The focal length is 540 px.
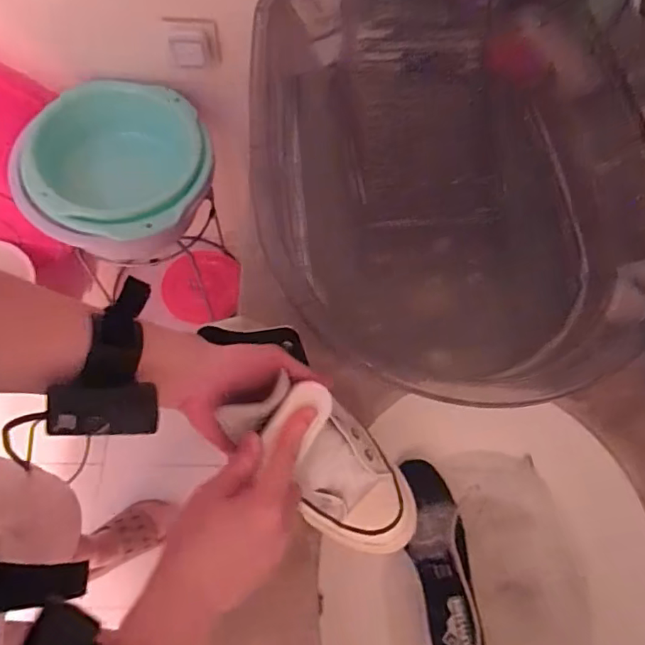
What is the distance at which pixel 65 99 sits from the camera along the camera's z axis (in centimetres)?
101.7

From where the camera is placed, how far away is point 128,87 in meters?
1.051

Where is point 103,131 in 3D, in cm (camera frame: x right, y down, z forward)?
(-42.6, -37.2, 104.4)

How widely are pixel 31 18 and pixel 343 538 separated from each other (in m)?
1.053

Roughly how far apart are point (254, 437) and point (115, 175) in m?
0.815

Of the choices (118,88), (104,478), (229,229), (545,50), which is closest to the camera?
(545,50)

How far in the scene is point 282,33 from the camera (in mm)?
823

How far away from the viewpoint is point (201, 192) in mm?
1024

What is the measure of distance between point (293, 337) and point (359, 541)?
0.189 m

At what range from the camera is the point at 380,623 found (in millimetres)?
690

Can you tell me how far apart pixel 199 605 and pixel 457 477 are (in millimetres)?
405

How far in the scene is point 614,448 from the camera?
57.1 centimetres

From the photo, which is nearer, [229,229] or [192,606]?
[192,606]

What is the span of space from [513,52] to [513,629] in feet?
2.576

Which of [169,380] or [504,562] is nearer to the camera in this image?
[169,380]

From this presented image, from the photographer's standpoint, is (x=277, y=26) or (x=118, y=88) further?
(x=118, y=88)

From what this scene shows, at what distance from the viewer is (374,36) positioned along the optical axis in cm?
78.5

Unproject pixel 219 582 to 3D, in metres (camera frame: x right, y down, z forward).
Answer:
(-0.069, 0.173, 0.358)

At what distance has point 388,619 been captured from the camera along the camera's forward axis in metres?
0.692

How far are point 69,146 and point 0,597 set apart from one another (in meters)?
0.893

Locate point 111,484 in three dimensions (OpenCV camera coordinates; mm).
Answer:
(-487, 375, 1241)

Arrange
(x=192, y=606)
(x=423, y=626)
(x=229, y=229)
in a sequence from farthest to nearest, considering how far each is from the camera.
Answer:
(x=229, y=229) > (x=423, y=626) > (x=192, y=606)

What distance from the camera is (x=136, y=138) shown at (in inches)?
41.57
